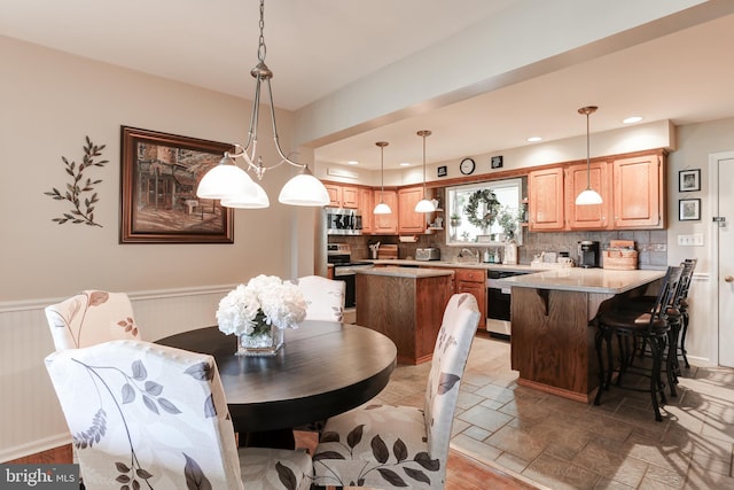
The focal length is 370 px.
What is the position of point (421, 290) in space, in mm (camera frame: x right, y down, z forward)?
(547, 460, 3717)

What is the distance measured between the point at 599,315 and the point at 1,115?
429cm

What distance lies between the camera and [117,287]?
262 cm

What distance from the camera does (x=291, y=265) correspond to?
3.56m

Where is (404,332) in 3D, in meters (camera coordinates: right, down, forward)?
(0.38, 0.89, 3.78)

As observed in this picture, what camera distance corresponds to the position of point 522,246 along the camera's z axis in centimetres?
517

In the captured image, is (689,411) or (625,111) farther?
(625,111)

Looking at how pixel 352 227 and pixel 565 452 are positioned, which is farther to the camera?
pixel 352 227

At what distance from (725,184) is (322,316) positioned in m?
4.15

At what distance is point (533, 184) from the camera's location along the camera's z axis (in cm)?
483

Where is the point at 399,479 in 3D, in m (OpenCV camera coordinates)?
(0.12, 0.83, 1.32)

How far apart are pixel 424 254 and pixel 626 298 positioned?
2.94m

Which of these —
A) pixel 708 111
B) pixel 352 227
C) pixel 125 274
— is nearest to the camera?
pixel 125 274

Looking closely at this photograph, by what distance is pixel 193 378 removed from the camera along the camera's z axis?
2.44 feet

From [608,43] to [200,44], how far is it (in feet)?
7.45

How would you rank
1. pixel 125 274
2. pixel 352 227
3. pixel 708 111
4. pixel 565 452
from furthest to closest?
pixel 352 227, pixel 708 111, pixel 125 274, pixel 565 452

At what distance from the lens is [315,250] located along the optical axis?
4.58 m

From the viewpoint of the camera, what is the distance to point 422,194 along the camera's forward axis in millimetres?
6102

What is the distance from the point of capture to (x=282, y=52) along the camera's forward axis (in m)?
2.43

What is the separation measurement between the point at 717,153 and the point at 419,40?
11.5 feet

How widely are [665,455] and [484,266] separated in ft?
9.47

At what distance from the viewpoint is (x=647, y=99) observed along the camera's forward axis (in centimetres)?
323
